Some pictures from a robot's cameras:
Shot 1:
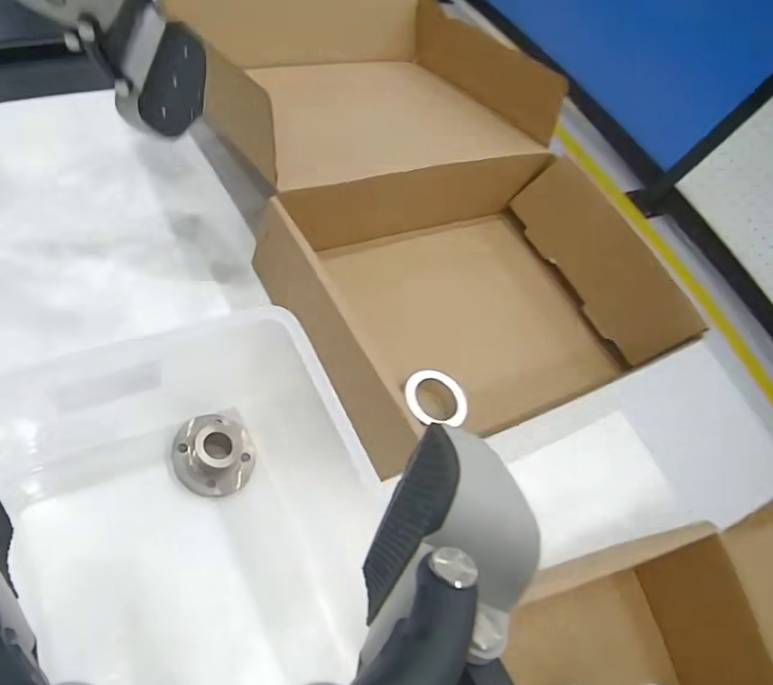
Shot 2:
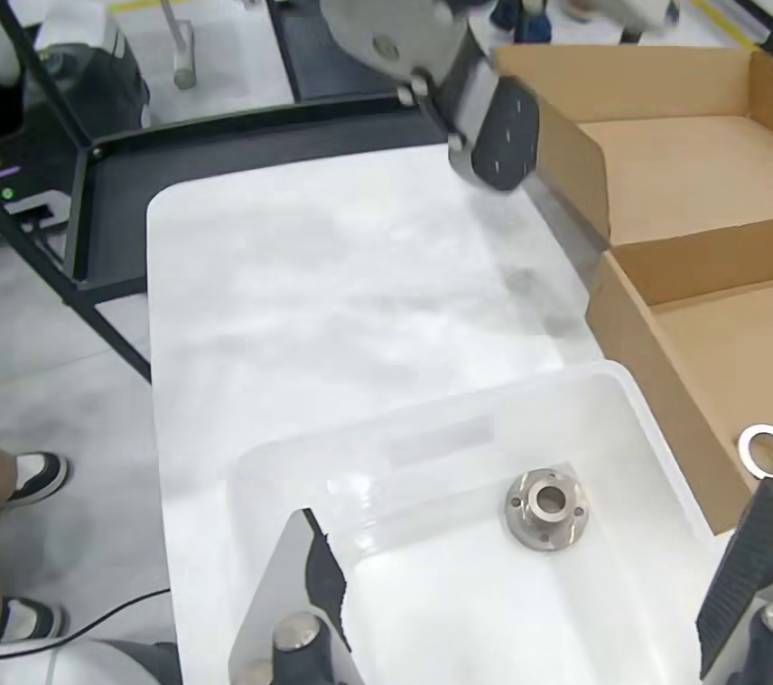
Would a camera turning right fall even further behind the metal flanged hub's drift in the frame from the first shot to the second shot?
no
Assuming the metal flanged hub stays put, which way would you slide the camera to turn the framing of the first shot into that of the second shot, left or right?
left
